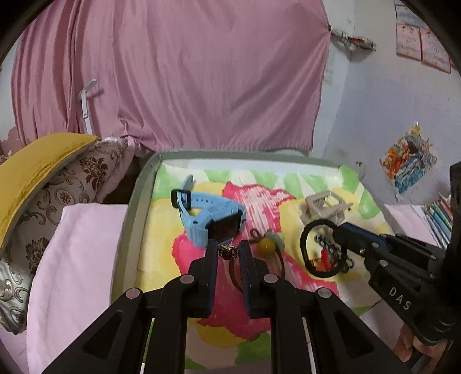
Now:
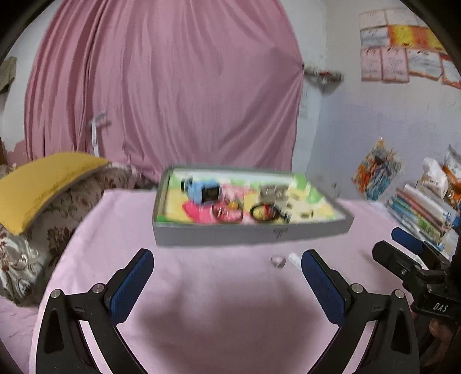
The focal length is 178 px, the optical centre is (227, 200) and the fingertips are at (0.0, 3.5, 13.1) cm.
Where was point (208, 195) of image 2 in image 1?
[219, 232]
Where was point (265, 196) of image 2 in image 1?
[314, 216]
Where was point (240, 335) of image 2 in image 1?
out of view
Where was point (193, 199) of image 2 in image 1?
[192, 239]
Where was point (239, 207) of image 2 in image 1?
[277, 250]
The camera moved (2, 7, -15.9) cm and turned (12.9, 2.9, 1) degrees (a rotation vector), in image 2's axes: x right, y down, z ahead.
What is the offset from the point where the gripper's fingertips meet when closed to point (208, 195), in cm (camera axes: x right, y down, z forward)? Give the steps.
Same point in image 1: (219, 232)
Lens distortion: small
With the camera's turn undone = (219, 232) rotated by (-12.9, -2.9, -1) degrees = (210, 276)
Disparity in y = 276 − 195 = 81 px
Pixels from centre = 276 − 200 = 76 px
Depth = (focal length × move down − pixels from centre × move ahead) ÷ disparity = (178 × 7 − 76 × (-15.9)) ÷ 81 = (1246 − (-1208.4)) ÷ 81 = 2454.4 ÷ 81 = 30.3 cm
Right of the camera ≈ -3.4 cm
Down from the camera ≈ -0.9 cm
From the fingertips = (right, down, depth) − fingertips = (-3.4, -0.9, 30.3) − (0.0, 3.5, 13.1) = (-3.4, -4.4, 17.2) cm
Between the fingers? no
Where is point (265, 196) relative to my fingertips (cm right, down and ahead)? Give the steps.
Same point in image 1: (314, 216)
Lens distortion: small
With the camera's turn undone = (314, 216) rotated by (-12.9, -2.9, -1) degrees = (307, 256)
Disparity in y = 256 − 196 = 60 px
Pixels from centre = 256 − 200 = 56 px
Depth = (focal length × move down − pixels from centre × move ahead) ÷ disparity = (178 × 7 − 56 × (-15.9)) ÷ 60 = (1246 − (-890.4)) ÷ 60 = 2136.4 ÷ 60 = 35.6 cm
Right of the camera = (x − centre x) × depth ÷ focal length = (265 − 227) × 35.6 ÷ 178 = 7.6 cm
Down from the camera = (y − centre y) × depth ÷ focal length = (196 − 200) × 35.6 ÷ 178 = -0.8 cm
From the fingertips = (right, down, depth) − fingertips = (7.6, -0.8, 35.6) − (0.0, 3.5, 13.1) = (7.6, -4.3, 22.5) cm
Between the fingers? no
